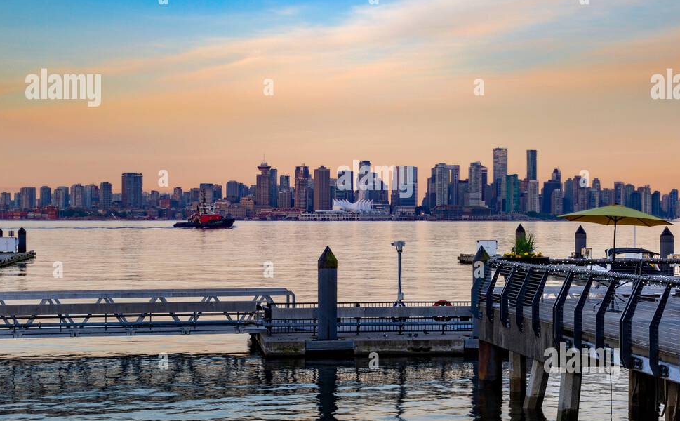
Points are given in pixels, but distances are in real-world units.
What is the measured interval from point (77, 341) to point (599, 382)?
23.1 meters

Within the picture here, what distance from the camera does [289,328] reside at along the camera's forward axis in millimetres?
35715

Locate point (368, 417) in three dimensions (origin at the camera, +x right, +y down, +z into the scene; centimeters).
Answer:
(78, 556, 2514)

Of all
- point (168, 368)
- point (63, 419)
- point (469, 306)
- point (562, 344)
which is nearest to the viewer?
point (562, 344)

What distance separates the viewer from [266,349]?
111ft

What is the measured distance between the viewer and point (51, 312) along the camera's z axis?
35.7 metres

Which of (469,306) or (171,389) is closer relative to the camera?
(171,389)

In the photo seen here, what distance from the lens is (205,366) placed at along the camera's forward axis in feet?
109

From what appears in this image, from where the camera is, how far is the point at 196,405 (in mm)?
26410

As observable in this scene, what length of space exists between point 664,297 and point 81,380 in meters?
20.6

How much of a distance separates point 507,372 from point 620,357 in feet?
49.8

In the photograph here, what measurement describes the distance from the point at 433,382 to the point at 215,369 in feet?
25.8

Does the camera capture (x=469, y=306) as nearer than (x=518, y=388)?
No

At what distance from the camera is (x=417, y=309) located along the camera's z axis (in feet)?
119

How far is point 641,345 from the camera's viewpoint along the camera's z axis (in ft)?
54.5

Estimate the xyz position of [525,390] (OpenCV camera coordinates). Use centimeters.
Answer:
(527, 510, 2631)

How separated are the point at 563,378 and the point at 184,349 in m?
21.5

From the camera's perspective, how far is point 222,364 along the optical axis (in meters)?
33.7

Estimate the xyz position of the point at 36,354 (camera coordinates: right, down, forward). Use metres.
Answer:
(-11.64, 5.53, 36.29)

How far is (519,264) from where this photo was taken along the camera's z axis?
2330 cm

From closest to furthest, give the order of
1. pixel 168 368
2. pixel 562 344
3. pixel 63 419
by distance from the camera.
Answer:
pixel 562 344 < pixel 63 419 < pixel 168 368

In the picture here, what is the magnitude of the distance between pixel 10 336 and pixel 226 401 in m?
10.5
